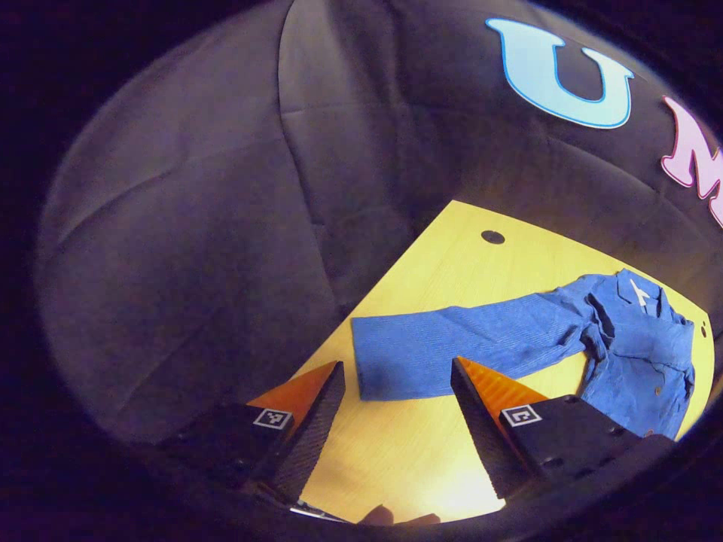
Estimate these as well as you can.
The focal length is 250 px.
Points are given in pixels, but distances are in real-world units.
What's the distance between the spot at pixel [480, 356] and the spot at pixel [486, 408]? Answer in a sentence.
The spot at pixel [480, 356] and the spot at pixel [486, 408] are 21.1 centimetres apart.
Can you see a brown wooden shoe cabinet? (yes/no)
No.
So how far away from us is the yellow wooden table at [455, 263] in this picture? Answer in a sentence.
The camera sees the yellow wooden table at [455, 263] at a depth of 39.0 centimetres.
